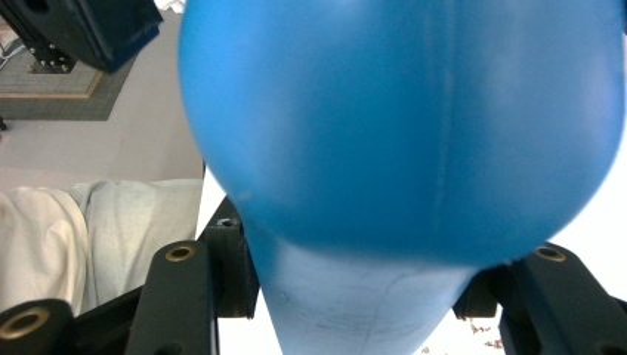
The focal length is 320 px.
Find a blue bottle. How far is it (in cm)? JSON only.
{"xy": [400, 126], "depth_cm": 4.2}
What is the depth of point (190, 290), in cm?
6.0
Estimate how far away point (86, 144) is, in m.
1.131
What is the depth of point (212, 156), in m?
0.052
